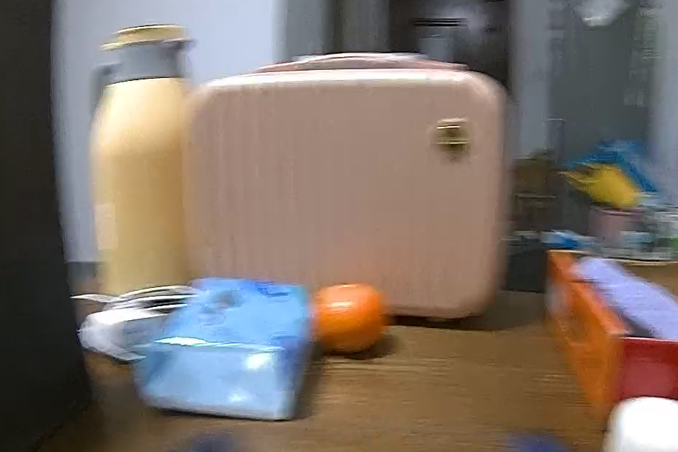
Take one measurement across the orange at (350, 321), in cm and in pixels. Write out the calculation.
Actual span ≈ 5.9 cm
Opposite edges: (350, 283), (350, 353)
Apparent span = 353 − 283 = 70 px
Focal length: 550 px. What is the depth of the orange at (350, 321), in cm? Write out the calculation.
Distance from the camera = focal length × actual span / apparent span = 550 × 5.9 / 70 = 46.4 cm
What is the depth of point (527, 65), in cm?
435.9
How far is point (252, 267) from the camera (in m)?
0.53
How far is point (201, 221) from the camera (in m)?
0.53
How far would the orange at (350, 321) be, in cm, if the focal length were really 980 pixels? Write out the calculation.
Distance from the camera = focal length × actual span / apparent span = 980 × 5.9 / 70 = 82.6 cm
